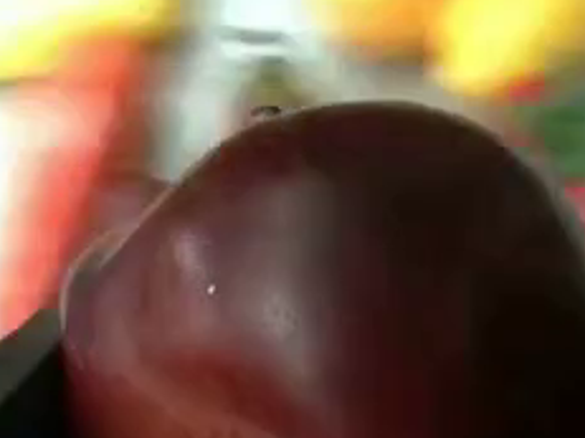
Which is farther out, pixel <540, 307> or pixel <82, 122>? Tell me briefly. Pixel <82, 122> is the more distant one.
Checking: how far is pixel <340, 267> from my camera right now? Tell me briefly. I'd say 7.1 centimeters.
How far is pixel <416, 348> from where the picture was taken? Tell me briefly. Roughly 7.1 centimeters.
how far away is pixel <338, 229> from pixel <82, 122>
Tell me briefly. Roughly 21.9 centimeters.
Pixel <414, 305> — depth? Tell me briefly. It's 7.1 centimeters away.
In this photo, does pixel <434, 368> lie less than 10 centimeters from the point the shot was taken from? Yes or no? Yes.
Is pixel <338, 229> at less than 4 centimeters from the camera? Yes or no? No.
